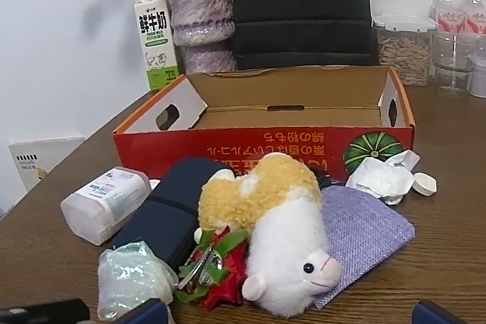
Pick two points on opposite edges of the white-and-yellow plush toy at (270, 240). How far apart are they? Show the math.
True span ≈ 10.9 cm
Endpoints: (248, 173), (296, 314)
Apparent span = sqrt((296 - 248)^2 + (314 - 173)^2) = 149 px
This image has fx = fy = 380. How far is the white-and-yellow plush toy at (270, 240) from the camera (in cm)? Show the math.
Distance from the camera = focal length * true span / apparent span = 380 * 10.9 / 149 = 27.8 cm
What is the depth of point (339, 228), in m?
0.29
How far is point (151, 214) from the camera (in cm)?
31.6
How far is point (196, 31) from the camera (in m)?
0.64
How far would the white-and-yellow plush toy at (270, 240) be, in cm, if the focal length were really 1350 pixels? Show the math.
Distance from the camera = focal length * true span / apparent span = 1350 * 10.9 / 149 = 98.8 cm
